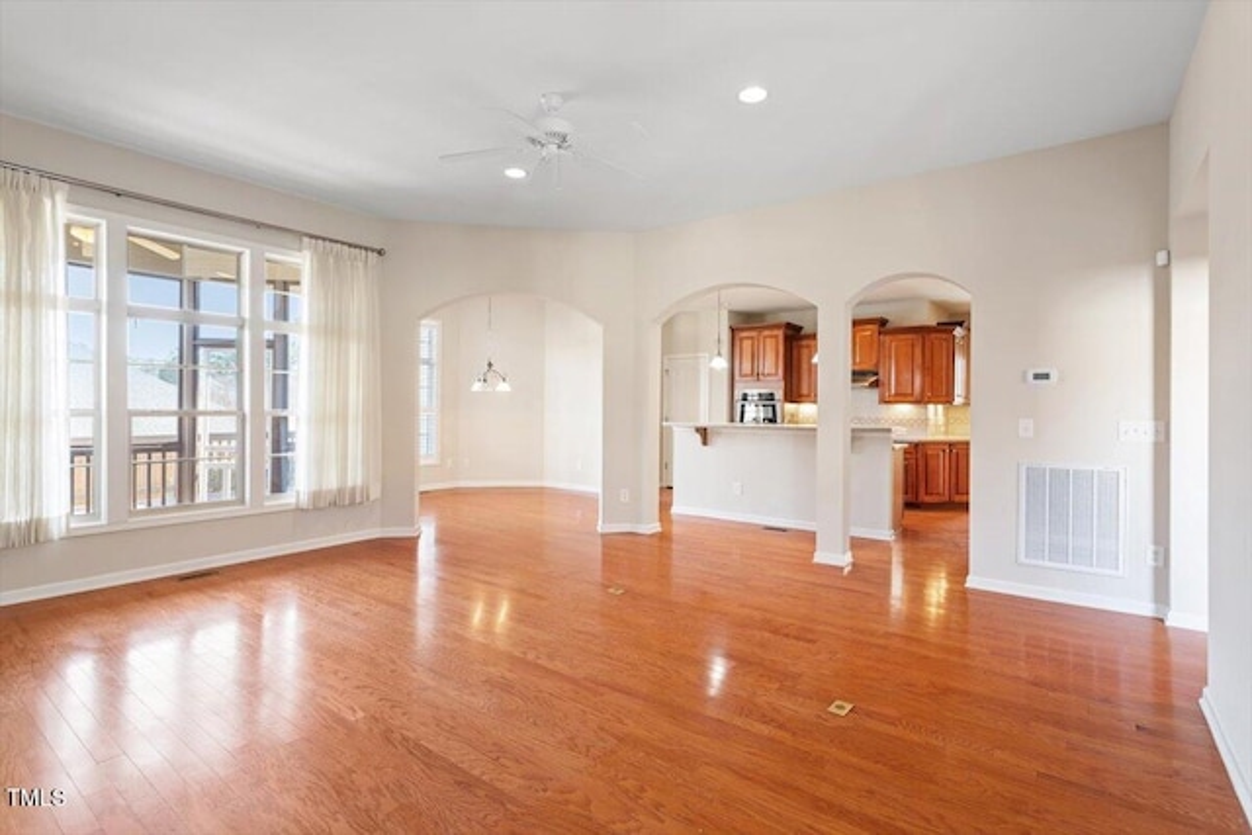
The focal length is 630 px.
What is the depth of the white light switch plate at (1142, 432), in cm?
403.7
